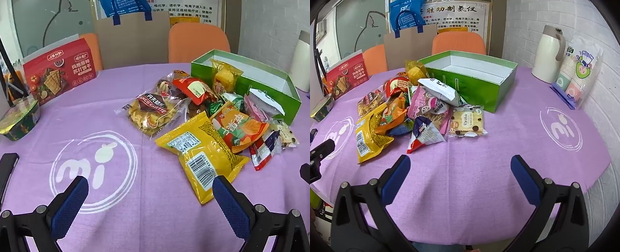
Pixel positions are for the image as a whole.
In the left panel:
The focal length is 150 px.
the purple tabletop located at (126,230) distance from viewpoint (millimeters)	133
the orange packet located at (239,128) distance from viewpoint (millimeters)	181
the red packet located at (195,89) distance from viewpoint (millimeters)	254
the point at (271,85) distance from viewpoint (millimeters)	345
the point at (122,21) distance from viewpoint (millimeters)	645
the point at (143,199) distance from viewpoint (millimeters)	163
